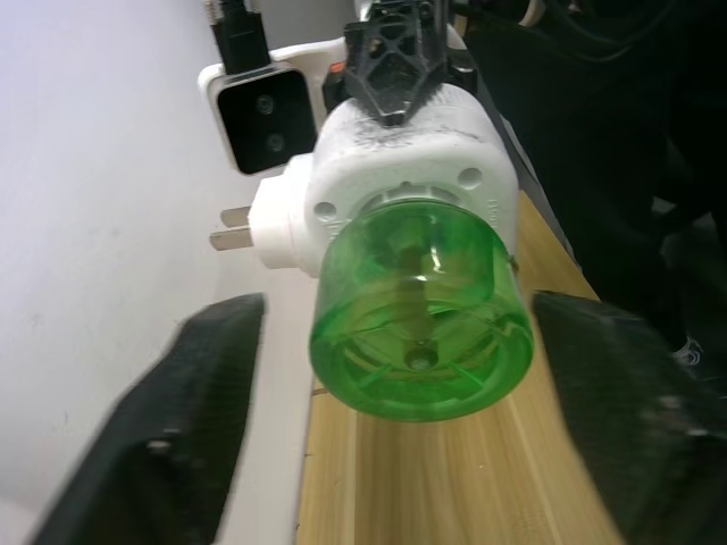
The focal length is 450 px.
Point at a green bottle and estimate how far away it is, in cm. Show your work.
Location: (423, 335)
Edges: (378, 208), (444, 418)
Size in the image = sqrt((444 - 378)**2 + (418 - 208)**2) = 220 px
True size ~ 4.9 cm
Distance = focal length * true size / size in the image = 450 * 4.9 / 220 = 10.0 cm
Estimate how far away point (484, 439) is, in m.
0.36
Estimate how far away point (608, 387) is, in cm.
7.1
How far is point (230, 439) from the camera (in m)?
0.08
